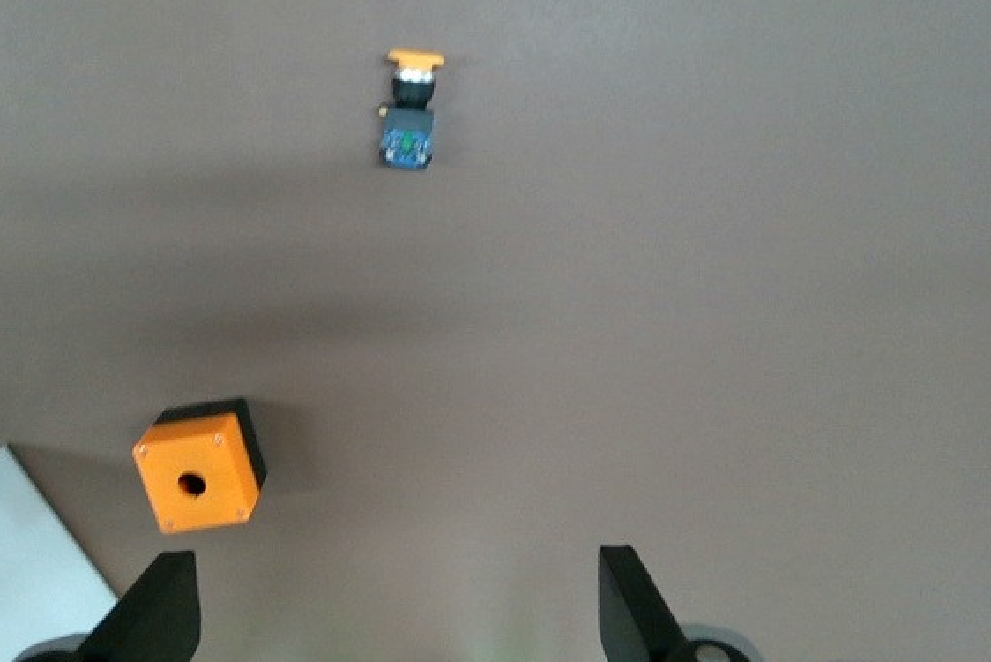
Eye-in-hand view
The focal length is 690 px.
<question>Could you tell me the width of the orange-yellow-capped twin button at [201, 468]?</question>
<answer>About 91 mm, judging by the image.</answer>
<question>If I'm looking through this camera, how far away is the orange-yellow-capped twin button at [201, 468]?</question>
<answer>Estimated at 514 mm.</answer>
